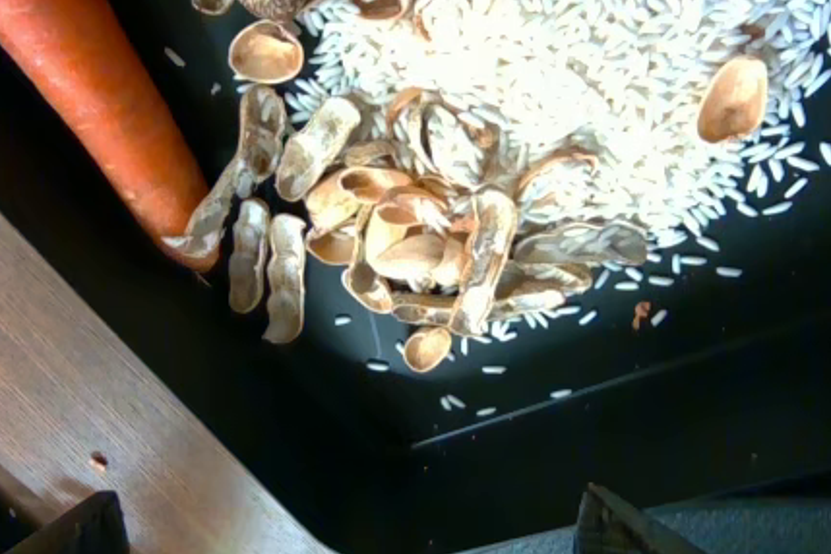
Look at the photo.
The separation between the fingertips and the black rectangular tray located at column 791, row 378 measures 13.8 centimeters.
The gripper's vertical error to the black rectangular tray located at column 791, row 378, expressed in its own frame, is 2.0 centimeters down.
